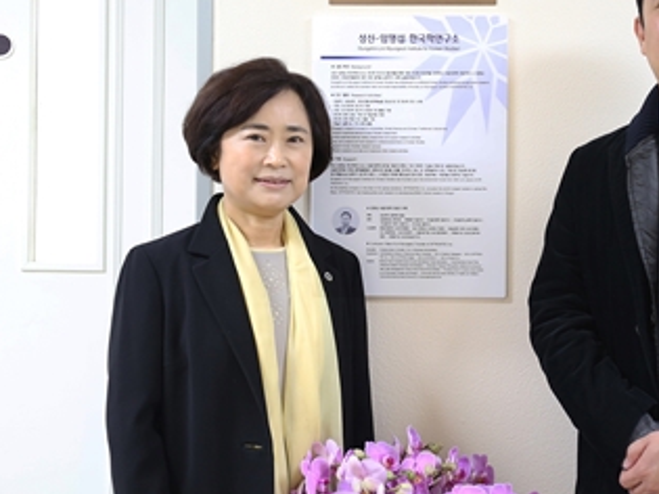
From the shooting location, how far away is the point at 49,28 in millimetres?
1940

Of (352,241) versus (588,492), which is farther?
(352,241)

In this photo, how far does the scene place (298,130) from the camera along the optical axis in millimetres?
1407

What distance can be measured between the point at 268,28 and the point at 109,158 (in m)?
0.53

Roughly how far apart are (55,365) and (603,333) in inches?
51.5

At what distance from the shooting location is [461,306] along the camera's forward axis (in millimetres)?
1659

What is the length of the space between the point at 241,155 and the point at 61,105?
30.7 inches

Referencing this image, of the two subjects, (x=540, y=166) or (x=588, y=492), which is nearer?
(x=588, y=492)

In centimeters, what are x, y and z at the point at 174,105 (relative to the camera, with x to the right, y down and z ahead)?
(-36, -34, 189)

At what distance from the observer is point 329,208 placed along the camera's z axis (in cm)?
167

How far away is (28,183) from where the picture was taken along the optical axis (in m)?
1.96

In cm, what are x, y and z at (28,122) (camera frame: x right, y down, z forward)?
(-71, -30, 196)

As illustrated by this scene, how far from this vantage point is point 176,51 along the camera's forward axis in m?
1.88

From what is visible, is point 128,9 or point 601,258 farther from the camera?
point 128,9

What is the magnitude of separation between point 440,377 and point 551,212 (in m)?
0.43

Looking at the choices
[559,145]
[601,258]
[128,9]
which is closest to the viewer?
[601,258]

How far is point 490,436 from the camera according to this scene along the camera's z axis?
1668mm

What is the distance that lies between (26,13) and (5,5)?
0.06 meters

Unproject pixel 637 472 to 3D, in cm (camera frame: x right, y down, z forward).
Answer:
(48, 35, 117)

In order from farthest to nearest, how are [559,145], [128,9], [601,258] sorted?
[128,9], [559,145], [601,258]

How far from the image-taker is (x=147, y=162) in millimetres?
1912

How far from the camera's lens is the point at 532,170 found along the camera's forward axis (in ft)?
5.31

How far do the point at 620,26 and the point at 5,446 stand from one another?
172 centimetres
